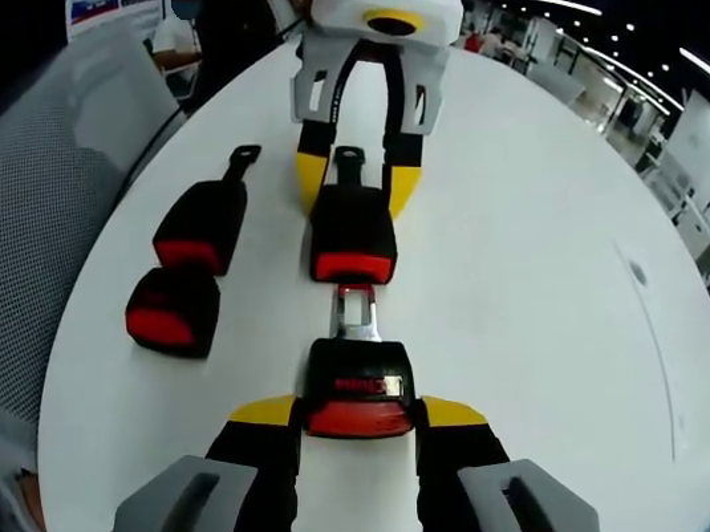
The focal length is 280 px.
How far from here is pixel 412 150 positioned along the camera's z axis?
0.184 m

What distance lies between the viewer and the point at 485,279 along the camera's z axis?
0.196 metres

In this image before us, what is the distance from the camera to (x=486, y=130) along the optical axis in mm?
366

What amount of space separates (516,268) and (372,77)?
44.5 cm

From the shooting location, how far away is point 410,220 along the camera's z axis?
0.221 m

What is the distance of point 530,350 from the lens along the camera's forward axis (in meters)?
0.164

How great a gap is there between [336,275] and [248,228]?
7.9cm

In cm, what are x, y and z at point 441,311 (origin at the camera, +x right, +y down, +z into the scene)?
(5.6, 2.9, 17.6)

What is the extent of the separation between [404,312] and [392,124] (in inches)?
5.08

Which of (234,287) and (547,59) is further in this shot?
(547,59)

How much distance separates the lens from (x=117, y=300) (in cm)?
14.6

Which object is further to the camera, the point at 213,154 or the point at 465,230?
the point at 213,154

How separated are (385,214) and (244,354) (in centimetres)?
12.5

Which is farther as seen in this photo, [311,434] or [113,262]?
[113,262]

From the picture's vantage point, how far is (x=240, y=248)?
0.607 ft

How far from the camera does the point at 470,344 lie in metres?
0.164

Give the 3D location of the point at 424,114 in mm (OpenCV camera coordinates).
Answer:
(48, -105, 171)

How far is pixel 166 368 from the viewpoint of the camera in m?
0.130

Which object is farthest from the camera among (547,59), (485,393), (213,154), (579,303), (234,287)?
(547,59)

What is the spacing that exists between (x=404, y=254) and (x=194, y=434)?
0.178 metres

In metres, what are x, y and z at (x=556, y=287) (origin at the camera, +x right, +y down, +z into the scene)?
(0.177, 0.019, 0.201)

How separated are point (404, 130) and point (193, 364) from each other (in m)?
0.200

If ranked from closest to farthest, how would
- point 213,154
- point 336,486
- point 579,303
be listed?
1. point 336,486
2. point 579,303
3. point 213,154
